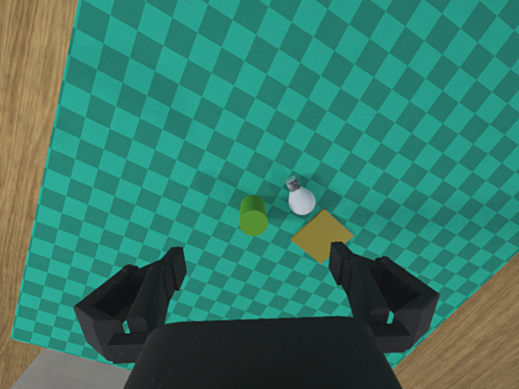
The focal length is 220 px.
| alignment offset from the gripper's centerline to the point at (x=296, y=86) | 1.4 inches right, 4.4 inches up |
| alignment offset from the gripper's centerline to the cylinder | 0.1 inches left, 0.1 inches up |
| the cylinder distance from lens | 7.9 inches |
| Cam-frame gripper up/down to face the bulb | Up |
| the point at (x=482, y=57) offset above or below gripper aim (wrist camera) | 5.4 inches up |
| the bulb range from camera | 8.4 inches |
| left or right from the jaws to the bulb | Right |
